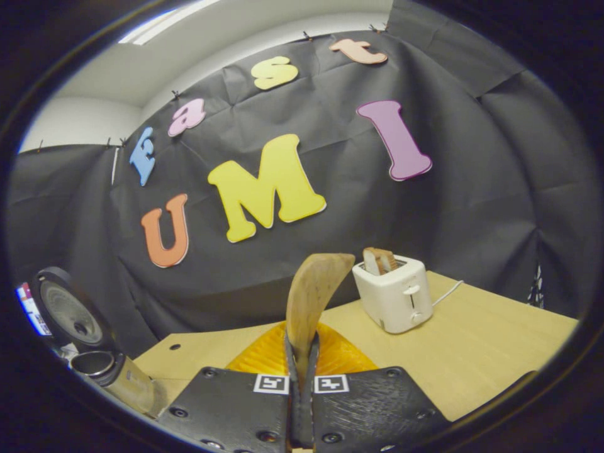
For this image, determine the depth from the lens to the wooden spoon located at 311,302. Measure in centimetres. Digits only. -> 9.9
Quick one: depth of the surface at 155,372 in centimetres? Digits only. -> 35.3
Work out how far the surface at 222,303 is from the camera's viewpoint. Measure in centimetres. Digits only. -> 67.1
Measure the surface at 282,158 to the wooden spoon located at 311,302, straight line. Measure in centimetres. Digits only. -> 59.1
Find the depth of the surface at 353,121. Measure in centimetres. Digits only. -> 56.2
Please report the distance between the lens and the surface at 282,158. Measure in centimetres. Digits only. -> 61.3
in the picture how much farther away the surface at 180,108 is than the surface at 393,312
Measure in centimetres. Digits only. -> 40.5
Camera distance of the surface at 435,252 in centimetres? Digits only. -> 56.8
